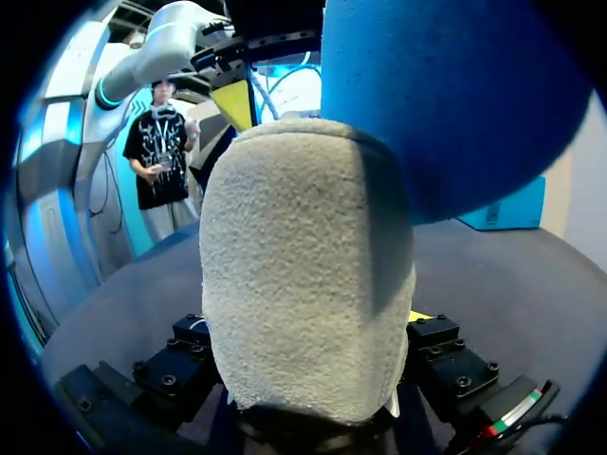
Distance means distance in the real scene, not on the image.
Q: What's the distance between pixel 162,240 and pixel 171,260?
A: 12.8 cm
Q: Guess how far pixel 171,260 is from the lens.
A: 24.6 cm
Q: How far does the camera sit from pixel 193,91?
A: 201.4 cm
